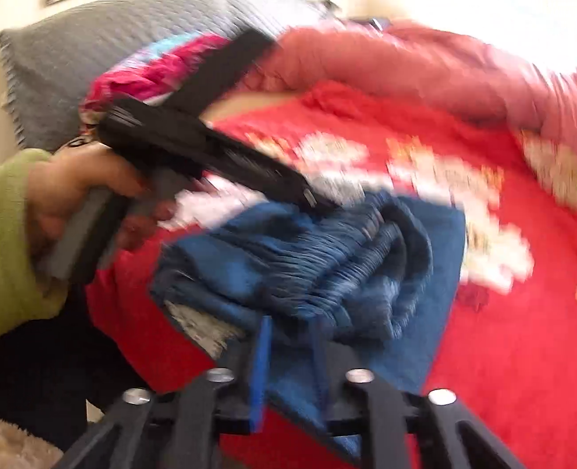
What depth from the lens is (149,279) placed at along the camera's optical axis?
214 mm

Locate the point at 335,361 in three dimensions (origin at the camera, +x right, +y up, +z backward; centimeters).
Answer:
(1.6, -4.1, -8.1)

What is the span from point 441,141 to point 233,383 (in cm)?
54.8

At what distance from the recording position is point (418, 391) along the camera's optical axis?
11.9 cm

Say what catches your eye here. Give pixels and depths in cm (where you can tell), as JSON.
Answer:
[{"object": "grey pillow", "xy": [92, 40]}, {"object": "pants", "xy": [335, 257], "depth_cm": 14.5}]

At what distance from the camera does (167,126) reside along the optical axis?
12.1 cm

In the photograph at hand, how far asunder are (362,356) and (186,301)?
111 mm

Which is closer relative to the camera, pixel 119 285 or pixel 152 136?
pixel 152 136

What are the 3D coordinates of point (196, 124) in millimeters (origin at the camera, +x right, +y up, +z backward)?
(-45, 55, -122)

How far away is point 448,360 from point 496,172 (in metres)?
0.397

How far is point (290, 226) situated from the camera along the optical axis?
0.576 feet

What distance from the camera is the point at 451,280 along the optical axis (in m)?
0.176

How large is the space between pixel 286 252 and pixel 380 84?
61.5 centimetres

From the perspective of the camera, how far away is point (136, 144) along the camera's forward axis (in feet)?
0.424

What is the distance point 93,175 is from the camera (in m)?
0.133

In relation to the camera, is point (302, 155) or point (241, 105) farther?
point (241, 105)

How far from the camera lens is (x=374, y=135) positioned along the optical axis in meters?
0.479
